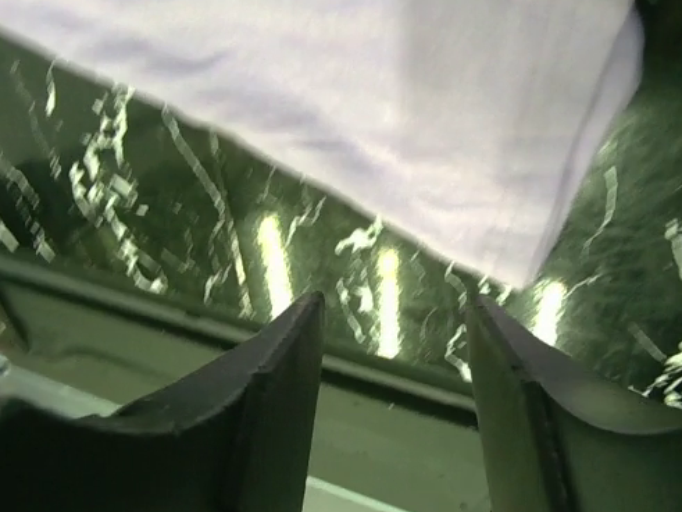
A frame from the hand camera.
The lateral offset of the lavender cloth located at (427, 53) from the gripper fingertips is 1.2 centimeters right.
The lavender cloth lies ahead of the gripper tips, along the gripper axis, by 9.3 centimeters.
